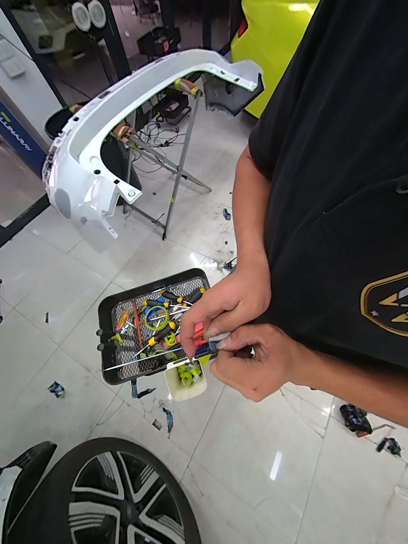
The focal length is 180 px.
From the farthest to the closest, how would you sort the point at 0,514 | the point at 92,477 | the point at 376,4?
the point at 92,477 → the point at 0,514 → the point at 376,4

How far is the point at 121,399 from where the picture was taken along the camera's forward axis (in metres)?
1.21

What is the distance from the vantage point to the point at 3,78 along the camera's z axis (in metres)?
1.35

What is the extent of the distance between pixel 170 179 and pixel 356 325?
7.577 feet

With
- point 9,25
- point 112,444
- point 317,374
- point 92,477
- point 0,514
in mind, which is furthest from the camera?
point 9,25

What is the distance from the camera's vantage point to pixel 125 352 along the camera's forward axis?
0.68 metres

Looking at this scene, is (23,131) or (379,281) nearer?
(379,281)

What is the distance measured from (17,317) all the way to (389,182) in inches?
92.85

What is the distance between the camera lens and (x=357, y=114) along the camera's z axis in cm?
15.1

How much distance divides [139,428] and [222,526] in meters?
0.62

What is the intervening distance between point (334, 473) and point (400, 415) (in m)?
1.30

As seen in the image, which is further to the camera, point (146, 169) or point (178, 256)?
point (146, 169)

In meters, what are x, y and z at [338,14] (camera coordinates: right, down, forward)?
(0.113, -0.216, 0.152)

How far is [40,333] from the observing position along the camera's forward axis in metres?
1.51

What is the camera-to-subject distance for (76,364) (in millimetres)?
1366

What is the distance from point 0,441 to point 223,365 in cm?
180.4

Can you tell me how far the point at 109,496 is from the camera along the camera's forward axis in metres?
0.74

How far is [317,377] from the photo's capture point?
228 mm

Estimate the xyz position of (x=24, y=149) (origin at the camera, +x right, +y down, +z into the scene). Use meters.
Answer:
(-1.466, -1.002, 1.486)

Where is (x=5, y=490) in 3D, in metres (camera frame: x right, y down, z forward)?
(-0.591, 0.650, 0.541)

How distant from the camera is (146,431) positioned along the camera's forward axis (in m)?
1.11

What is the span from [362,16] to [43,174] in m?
1.37
